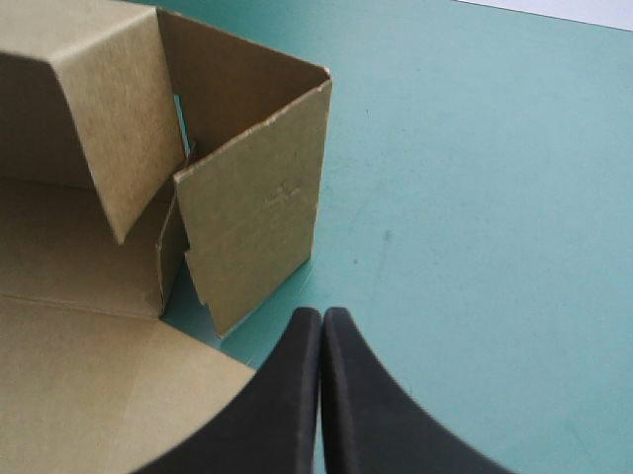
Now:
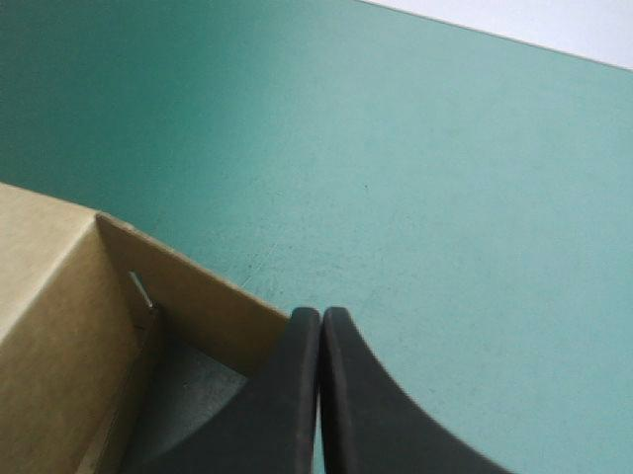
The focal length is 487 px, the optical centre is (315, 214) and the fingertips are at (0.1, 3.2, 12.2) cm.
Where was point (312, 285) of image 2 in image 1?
[327, 180]
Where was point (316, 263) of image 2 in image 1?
[330, 164]
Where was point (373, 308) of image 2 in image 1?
[378, 194]
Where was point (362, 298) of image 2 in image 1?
[369, 187]
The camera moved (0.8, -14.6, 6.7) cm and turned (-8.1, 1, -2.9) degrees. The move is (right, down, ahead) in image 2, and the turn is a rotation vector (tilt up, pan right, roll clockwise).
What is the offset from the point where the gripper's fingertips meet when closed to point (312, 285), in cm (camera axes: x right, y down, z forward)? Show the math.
Same point in image 1: (327, 180)
Lens distortion: small
Without the rotation = (327, 180) rotated by (8.1, -1, 2.9) degrees = (322, 110)
Shift in y = 110 - 285 = -175 px
Pixels from centre = 110 - 214 = -104 px
Depth = (focal length * move down - pixels from centre * move ahead) / shift = (487 * (-14.6) - (-104) * 6.7) / (-175) = (-7110.2 - (-696.8)) / (-175) = -6413.4 / (-175) = 36.6 cm
Right of the camera = (x - centre x) * depth / focal length = (312 - 315) * 36.6 / 487 = -0.2 cm
Down from the camera = (y - centre y) * depth / focal length = (285 - 214) * 36.6 / 487 = 5.3 cm
Offset = (right, down, depth) - fingertips = (-0.2, 5.3, 36.6) - (0.1, 3.2, 12.2) = (-0.3, 2.1, 24.4) cm
Between the fingers? no
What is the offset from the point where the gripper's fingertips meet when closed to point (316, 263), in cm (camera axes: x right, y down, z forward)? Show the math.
Same point in image 1: (330, 164)
Lens distortion: small
Without the rotation = (330, 164) rotated by (8.1, -1, 2.9) degrees = (326, 94)
Shift in y = 94 - 263 = -169 px
Pixels from centre = 94 - 214 = -120 px
Depth = (focal length * move down - pixels from centre * move ahead) / shift = (487 * (-14.6) - (-120) * 6.7) / (-169) = (-7110.2 - (-804)) / (-169) = -6306.2 / (-169) = 37.3 cm
Right of the camera = (x - centre x) * depth / focal length = (316 - 315) * 37.3 / 487 = 0.1 cm
Down from the camera = (y - centre y) * depth / focal length = (263 - 214) * 37.3 / 487 = 3.8 cm
Offset = (right, down, depth) - fingertips = (0.1, 3.8, 37.3) - (0.1, 3.2, 12.2) = (0.0, 0.6, 25.1) cm
Between the fingers? no
